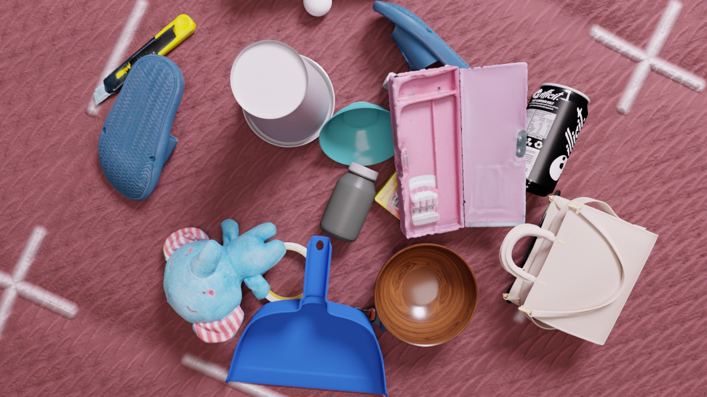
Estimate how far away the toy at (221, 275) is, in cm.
70.8
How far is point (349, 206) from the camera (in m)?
0.703
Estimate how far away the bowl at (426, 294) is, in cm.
74.1
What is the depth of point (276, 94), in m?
0.572
